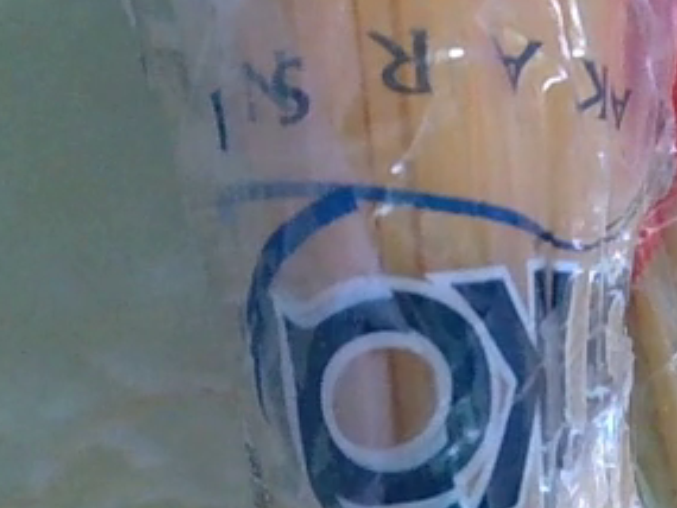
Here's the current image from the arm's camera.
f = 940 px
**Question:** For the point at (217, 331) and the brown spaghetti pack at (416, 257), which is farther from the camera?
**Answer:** The point at (217, 331)

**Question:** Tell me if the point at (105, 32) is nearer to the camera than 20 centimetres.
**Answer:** Yes

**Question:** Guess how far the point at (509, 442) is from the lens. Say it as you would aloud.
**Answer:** Seven centimetres

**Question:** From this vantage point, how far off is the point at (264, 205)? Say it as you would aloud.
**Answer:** Seven centimetres

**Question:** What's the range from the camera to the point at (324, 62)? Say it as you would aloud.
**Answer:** Six centimetres

